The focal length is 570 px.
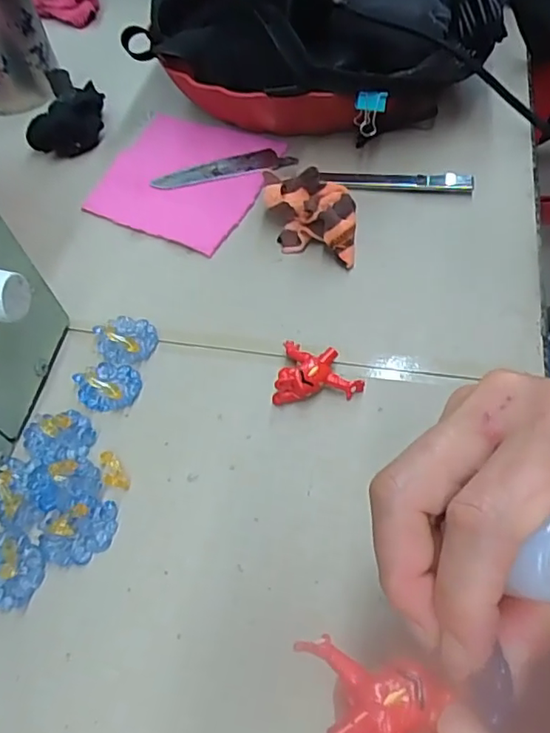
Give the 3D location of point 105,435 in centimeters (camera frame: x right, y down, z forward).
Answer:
(-9.3, 3.8, 31.1)

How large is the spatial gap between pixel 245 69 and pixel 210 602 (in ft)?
1.172

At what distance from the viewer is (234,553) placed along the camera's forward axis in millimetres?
271

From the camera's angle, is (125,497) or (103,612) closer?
(103,612)

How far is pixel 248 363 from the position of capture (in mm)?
330

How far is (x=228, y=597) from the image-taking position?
26.1cm

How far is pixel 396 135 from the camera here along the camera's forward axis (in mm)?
424

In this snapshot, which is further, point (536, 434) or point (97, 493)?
point (97, 493)

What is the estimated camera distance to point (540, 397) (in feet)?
0.527

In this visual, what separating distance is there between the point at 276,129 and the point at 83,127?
0.492 feet

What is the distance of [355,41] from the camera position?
1.427 feet

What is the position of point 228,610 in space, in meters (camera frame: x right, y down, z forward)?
(-0.021, 0.110, 0.257)

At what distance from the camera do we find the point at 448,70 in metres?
0.385

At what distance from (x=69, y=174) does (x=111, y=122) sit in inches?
2.53

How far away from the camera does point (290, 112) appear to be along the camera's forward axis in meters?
0.398

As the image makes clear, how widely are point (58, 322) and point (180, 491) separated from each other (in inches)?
5.08

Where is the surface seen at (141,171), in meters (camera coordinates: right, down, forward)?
(-0.100, -0.146, 0.425)

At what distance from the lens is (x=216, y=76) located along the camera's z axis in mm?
416

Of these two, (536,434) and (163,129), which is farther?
(163,129)

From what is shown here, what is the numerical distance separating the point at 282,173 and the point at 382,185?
0.074 meters

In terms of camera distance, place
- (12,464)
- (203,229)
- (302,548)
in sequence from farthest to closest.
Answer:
(203,229)
(12,464)
(302,548)

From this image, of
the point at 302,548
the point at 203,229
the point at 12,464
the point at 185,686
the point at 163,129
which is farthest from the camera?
the point at 163,129

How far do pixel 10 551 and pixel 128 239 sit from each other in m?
0.217
